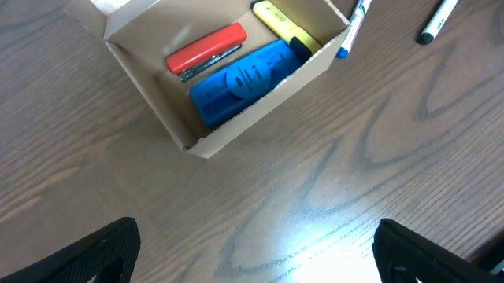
(1) Should the gripper go up or down in the onboard camera view so it's aimed squarely at the black-capped white marker?
Solution: Direction: up.
(2) Should the gripper go up or down in the onboard camera view so it's aimed squarely at the red stapler?
Solution: Direction: up.
(3) If the end effector travels 130mm straight along where it's pointed, does it stop short of the black-capped white marker? (yes/no)
Solution: Yes.
(4) At what distance from the camera does the red stapler appear?
Solution: It's roughly 303mm from the lens.
(5) Shift needed to aim at the blue magnetic whiteboard duster, excluding any forward motion?
Solution: Approximately 11mm to the left and 3mm up.
(6) How far must I translate sideways so my jaws align with the red stapler?
Solution: For the red stapler: 53mm to the left.
(7) How far must you still advance to be level with the blue magnetic whiteboard duster?
Solution: Looks like 231mm.
